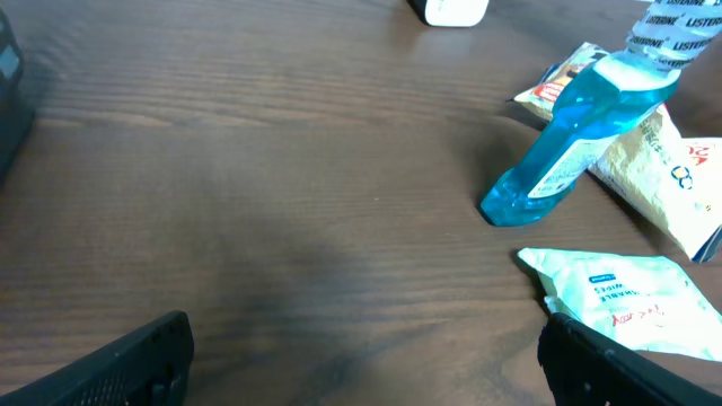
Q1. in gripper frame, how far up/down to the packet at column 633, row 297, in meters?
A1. Down by 0.079 meters.

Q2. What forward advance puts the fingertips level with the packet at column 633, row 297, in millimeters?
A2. 106 millimeters.

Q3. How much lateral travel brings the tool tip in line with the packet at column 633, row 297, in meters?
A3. Right by 0.168 meters.

